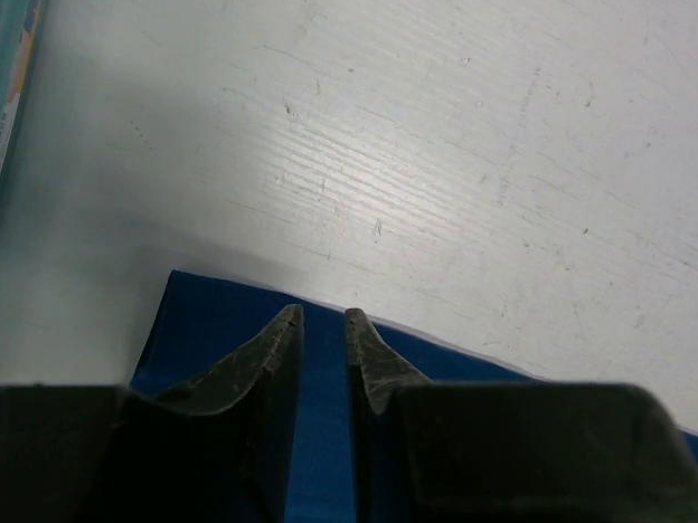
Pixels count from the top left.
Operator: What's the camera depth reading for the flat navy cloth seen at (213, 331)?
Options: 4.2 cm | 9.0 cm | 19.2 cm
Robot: 19.2 cm
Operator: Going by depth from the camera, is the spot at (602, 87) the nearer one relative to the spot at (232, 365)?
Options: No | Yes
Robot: No
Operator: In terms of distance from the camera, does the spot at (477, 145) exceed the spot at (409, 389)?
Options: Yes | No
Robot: Yes
